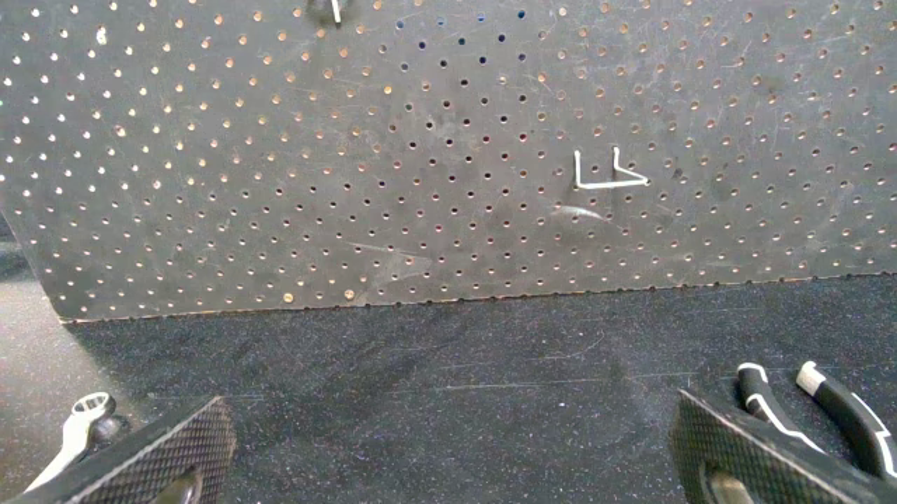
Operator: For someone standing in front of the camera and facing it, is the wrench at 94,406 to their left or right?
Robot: right
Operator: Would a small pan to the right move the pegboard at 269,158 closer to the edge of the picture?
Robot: yes
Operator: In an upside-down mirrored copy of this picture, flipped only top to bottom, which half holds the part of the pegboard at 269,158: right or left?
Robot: left
